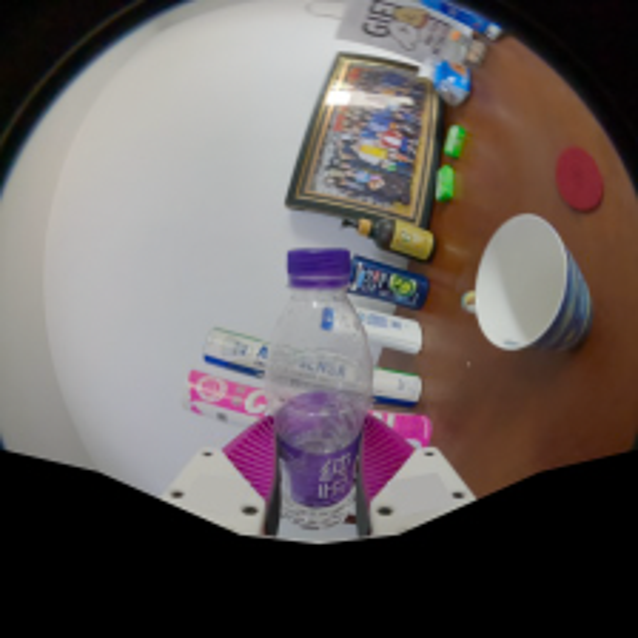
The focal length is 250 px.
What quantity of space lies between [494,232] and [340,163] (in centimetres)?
40.9

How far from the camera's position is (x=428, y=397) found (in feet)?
1.253

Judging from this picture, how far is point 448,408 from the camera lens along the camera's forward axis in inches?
12.38

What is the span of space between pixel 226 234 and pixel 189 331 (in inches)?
12.28

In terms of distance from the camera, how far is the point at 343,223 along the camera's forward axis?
19.18 inches

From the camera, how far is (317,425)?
0.101 metres

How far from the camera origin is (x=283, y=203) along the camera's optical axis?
1.988 feet

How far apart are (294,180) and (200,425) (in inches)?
33.52

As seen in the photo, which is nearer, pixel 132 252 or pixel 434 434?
pixel 434 434

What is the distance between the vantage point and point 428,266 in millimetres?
498

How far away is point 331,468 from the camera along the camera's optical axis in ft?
0.354

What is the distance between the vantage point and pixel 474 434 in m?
0.240

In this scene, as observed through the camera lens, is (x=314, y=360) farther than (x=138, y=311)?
No

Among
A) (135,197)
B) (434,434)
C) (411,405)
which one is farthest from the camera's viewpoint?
(135,197)

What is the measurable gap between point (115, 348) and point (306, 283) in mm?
998

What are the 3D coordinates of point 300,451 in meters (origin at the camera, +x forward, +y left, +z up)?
(0.105, 0.009, -0.063)

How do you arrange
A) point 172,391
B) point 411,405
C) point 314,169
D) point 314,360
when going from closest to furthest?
point 314,360
point 411,405
point 314,169
point 172,391

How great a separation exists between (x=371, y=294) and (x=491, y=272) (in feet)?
1.062

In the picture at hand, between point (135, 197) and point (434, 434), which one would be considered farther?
point (135, 197)

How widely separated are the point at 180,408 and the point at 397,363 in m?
0.751

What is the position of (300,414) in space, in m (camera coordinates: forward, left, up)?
(0.101, 0.009, -0.042)

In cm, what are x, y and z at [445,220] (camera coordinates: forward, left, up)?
(44.0, -25.9, 20.0)

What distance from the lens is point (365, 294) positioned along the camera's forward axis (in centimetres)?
48.8
